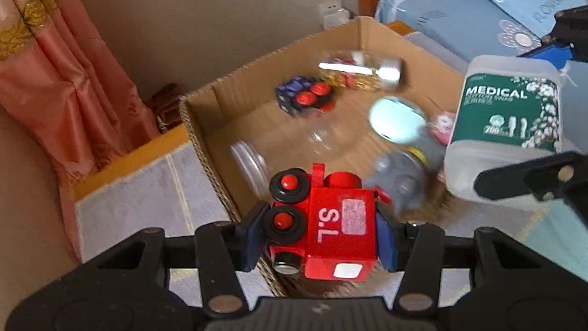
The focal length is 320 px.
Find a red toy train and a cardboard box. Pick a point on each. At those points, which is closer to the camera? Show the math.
Red toy train: at (320, 221), depth ~ 12.9 cm
Cardboard box: at (236, 107), depth ~ 36.7 cm
Compare the depths: 12.9 < 36.7
Closer to the camera: red toy train
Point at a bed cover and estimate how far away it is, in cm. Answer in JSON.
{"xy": [470, 11], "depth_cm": 70.4}
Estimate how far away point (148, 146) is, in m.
0.38
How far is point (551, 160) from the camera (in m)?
0.11
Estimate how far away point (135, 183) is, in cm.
33.4
